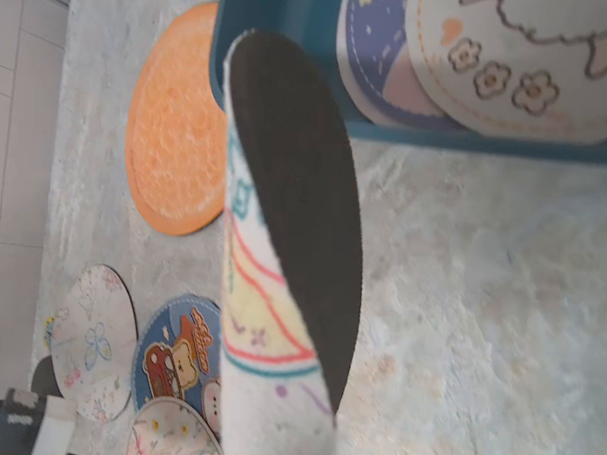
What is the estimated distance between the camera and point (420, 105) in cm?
29.6

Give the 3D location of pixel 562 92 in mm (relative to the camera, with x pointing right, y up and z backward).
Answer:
(133, 64, -251)

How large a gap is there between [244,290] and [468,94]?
0.24 m

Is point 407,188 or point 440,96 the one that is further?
point 407,188

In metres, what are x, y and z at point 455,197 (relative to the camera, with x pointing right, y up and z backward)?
(0.094, 0.016, -0.291)

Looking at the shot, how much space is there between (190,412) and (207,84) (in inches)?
12.08

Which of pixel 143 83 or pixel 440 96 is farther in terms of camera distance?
pixel 143 83

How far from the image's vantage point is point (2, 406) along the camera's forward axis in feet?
0.83

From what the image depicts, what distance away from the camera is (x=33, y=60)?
2.198 feet

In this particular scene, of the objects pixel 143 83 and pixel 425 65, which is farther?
pixel 143 83

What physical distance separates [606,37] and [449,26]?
0.08 m

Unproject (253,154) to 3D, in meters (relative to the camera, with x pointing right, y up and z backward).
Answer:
(-0.010, 0.012, -0.079)

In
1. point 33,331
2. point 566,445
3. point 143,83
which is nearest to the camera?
point 566,445

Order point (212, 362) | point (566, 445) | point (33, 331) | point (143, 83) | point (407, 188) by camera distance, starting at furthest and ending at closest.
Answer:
point (33, 331), point (143, 83), point (212, 362), point (407, 188), point (566, 445)

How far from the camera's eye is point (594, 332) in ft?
0.80

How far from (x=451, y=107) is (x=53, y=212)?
59.0 cm

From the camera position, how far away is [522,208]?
26.9 centimetres

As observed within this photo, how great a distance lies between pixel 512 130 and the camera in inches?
10.33

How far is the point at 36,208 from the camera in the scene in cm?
68.9

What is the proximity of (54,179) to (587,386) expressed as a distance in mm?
680

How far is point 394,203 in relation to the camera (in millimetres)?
314

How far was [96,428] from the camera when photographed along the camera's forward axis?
1.663ft

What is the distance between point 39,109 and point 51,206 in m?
0.17
